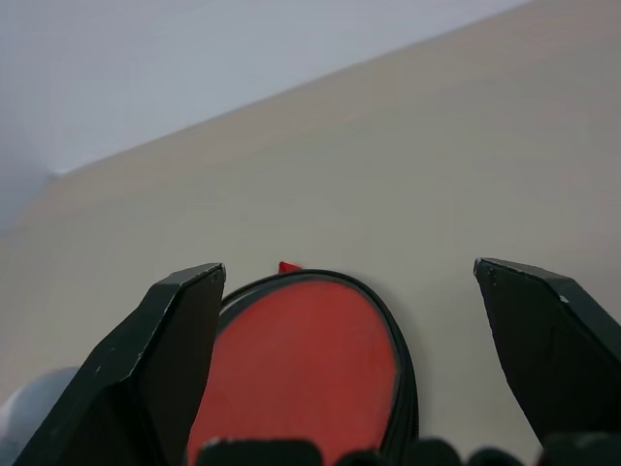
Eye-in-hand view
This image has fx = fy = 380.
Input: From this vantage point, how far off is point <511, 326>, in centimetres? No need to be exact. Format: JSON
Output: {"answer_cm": 9}
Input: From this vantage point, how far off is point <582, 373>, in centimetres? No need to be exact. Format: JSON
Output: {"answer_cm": 6}
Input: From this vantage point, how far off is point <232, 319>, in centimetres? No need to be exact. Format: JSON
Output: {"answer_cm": 29}
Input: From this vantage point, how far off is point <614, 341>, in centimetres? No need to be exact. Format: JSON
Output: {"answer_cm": 6}
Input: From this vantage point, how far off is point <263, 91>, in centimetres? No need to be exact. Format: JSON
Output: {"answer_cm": 64}
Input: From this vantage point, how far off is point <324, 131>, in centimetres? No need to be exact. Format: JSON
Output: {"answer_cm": 46}
